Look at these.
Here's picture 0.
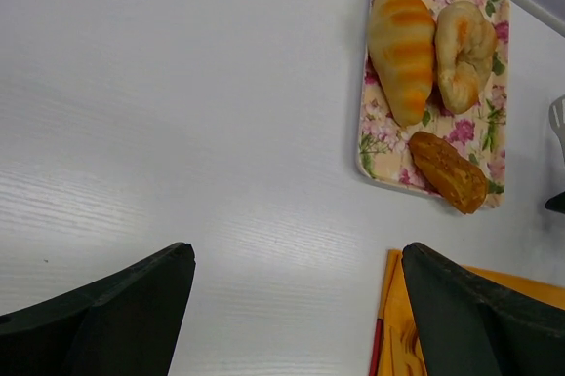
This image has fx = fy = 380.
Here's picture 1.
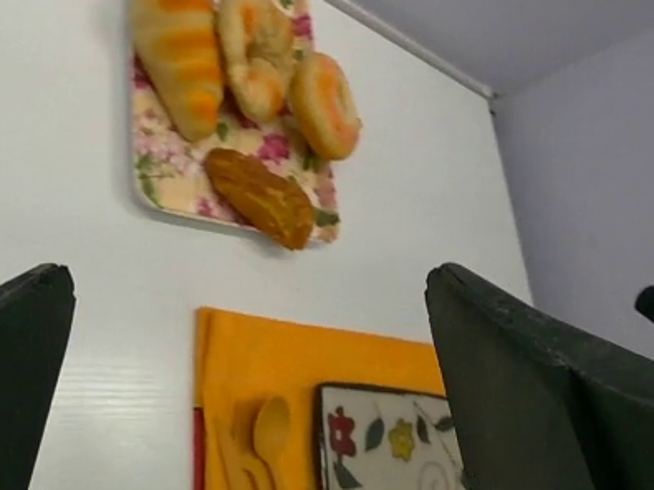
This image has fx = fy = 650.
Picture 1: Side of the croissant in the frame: left.
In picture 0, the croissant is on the right.
